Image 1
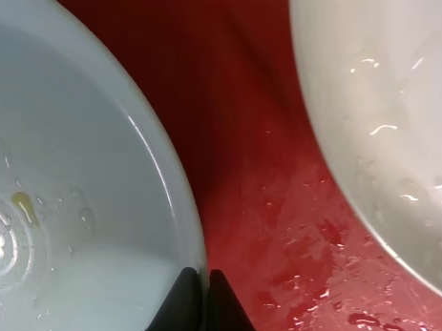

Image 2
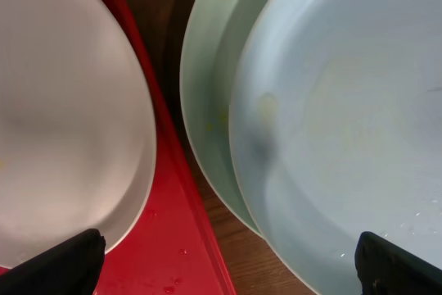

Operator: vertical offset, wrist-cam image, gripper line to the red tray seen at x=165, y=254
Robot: 0.07 m down
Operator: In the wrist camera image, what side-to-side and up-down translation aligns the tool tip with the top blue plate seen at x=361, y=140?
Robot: 0.07 m to the right; 0.02 m up
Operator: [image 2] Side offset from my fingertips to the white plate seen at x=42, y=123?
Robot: 0.12 m to the left
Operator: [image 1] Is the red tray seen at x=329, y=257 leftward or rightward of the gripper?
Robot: right
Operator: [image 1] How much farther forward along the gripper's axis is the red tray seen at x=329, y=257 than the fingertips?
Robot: 0.01 m
